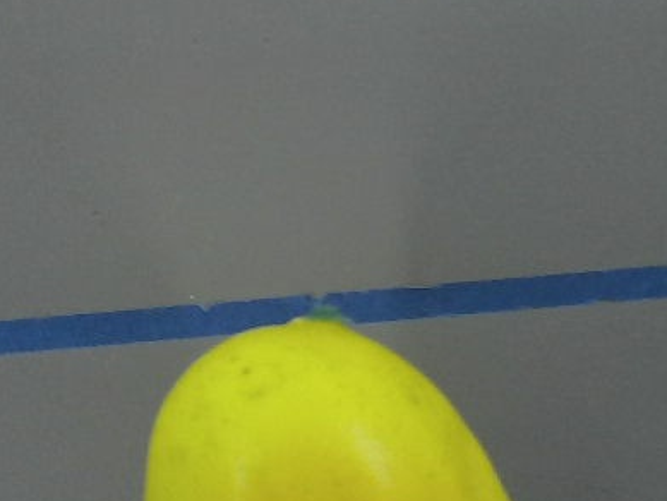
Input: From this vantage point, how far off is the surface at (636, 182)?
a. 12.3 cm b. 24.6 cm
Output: b.
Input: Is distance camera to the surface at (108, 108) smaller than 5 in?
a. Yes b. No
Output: b.
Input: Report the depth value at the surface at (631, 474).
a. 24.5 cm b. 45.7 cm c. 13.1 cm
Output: a.
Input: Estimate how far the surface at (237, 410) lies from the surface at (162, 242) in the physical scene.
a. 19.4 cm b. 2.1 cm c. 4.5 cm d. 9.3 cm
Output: d.
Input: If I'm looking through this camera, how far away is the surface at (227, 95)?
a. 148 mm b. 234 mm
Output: b.
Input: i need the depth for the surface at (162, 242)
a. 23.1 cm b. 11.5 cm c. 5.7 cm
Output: a.
